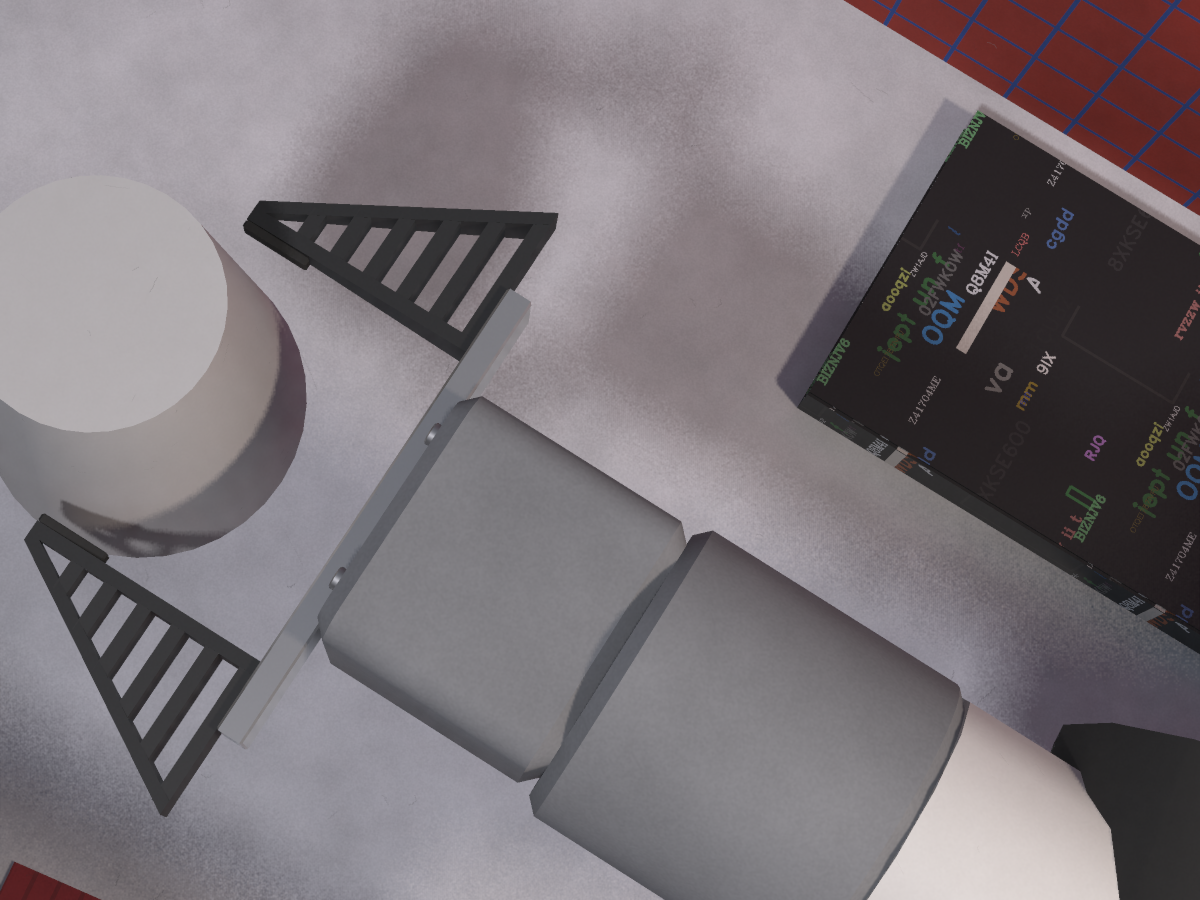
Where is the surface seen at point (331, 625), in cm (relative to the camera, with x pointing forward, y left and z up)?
(45.9, 5.1, -3.4)

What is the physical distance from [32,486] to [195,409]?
0.058m

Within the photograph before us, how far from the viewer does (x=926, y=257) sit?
2.702 ft

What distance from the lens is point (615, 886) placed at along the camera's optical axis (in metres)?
0.781

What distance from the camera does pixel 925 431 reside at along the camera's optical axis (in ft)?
2.655

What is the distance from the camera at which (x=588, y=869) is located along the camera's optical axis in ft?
2.564

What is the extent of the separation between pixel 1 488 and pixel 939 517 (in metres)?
0.315

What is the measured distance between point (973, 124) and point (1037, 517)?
141 millimetres

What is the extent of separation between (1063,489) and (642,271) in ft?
0.531

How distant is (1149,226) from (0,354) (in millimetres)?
496

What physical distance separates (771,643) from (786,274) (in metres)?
0.391

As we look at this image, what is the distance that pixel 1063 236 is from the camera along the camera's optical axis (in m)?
0.831

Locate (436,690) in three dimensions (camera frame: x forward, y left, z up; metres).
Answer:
(0.457, 0.031, -0.046)

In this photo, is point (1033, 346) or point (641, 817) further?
point (1033, 346)

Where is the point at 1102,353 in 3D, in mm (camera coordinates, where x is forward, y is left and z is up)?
(823, -172, 33)

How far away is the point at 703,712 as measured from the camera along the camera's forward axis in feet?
1.483

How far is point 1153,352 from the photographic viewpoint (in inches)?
32.49

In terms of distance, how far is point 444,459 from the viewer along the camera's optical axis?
46.5 centimetres

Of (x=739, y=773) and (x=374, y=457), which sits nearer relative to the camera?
(x=739, y=773)

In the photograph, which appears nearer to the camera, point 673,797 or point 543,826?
point 673,797

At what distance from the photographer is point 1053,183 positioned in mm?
835
